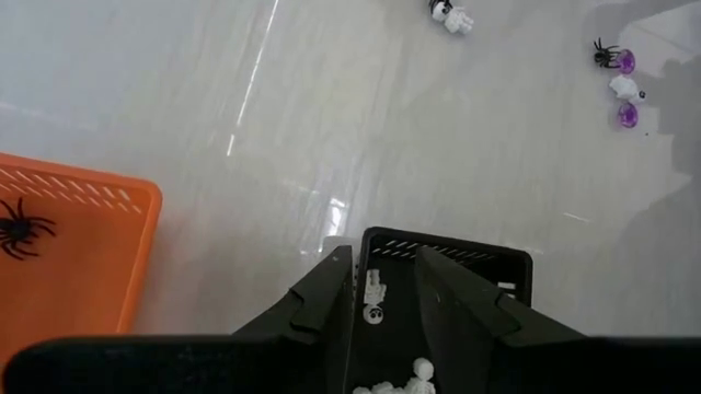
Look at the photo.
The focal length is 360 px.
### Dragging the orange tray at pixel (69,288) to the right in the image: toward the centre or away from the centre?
Toward the centre

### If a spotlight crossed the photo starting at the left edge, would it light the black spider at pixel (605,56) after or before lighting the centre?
After

